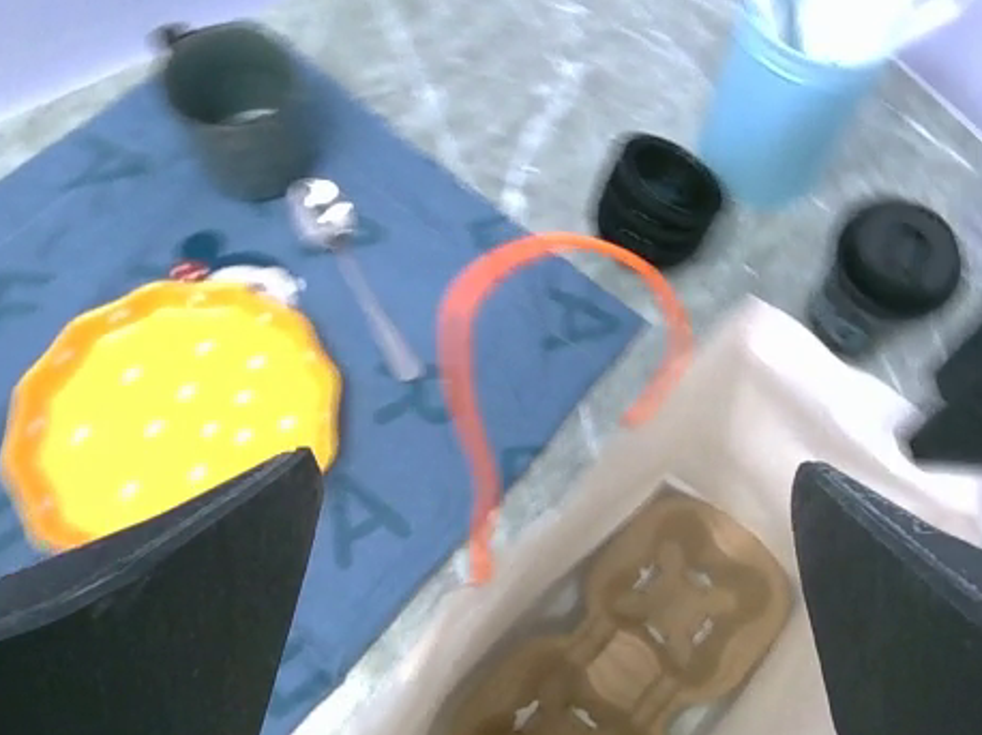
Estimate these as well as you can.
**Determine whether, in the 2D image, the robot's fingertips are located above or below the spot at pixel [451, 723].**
above

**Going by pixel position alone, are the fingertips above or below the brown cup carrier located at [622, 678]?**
above

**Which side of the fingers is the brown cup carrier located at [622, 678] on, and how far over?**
2.5 cm to the right

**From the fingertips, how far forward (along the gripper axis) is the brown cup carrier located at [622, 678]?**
8.7 cm

